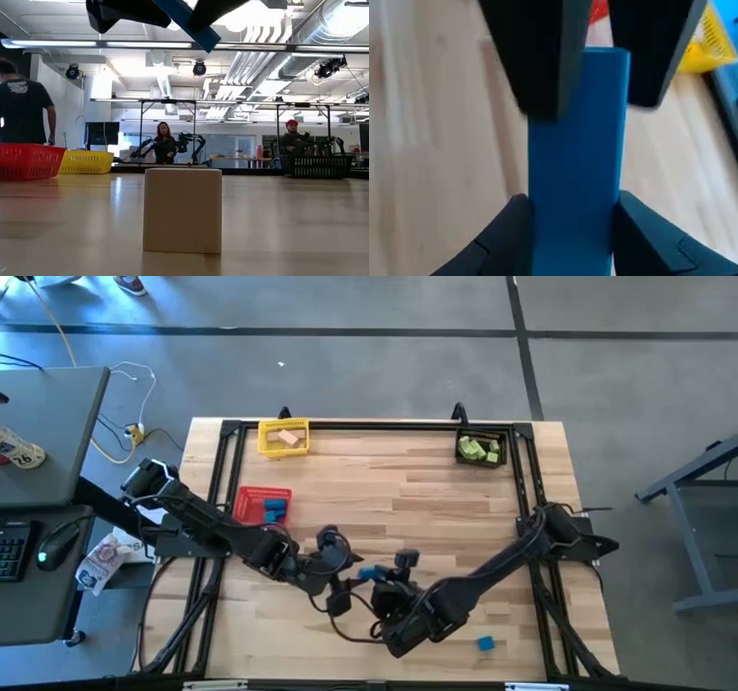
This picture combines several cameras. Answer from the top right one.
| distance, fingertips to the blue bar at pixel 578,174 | 20 mm |
